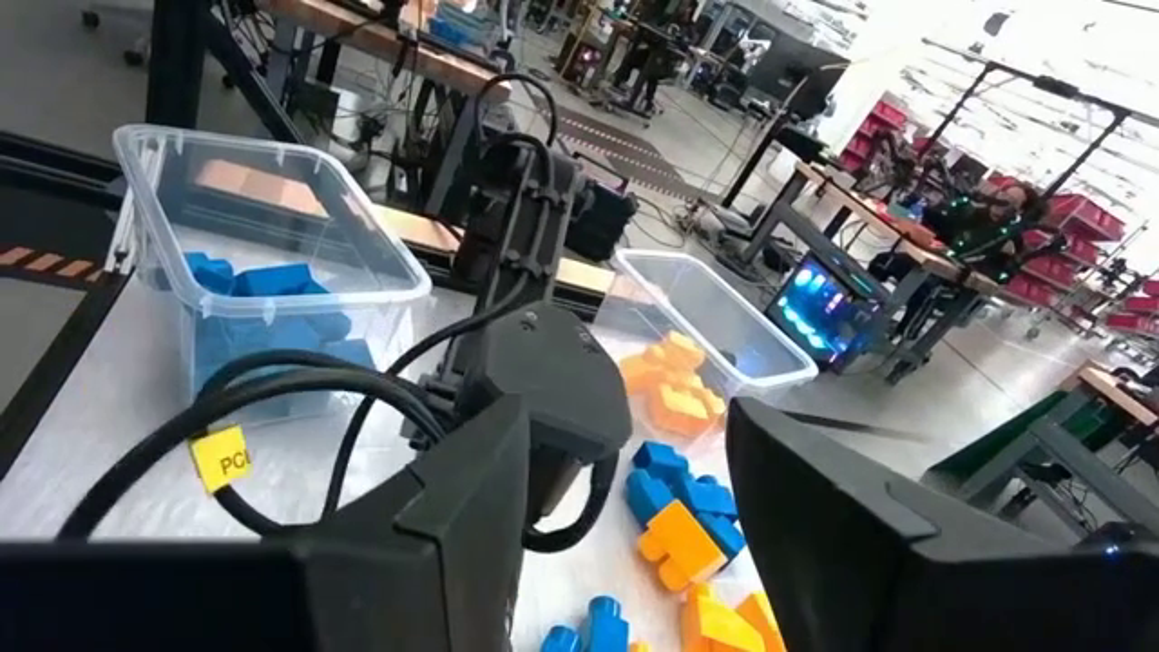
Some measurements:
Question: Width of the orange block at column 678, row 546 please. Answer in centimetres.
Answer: 6.8 centimetres

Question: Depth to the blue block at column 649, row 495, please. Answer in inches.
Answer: 23.4 inches

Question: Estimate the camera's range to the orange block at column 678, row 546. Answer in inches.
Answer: 21.4 inches

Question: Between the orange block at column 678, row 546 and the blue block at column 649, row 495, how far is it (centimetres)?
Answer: 6.3 centimetres

